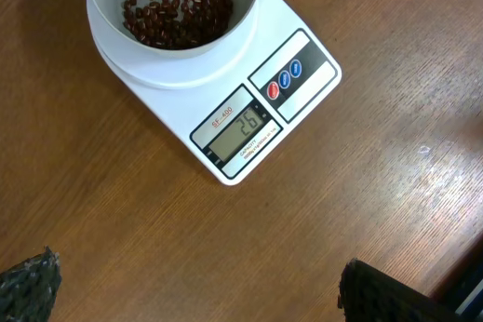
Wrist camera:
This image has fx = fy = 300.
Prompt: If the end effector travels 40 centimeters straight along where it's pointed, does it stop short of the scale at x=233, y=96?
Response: no

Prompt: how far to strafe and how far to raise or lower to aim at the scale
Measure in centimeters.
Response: 2.5 centimeters right and 1.1 centimeters up

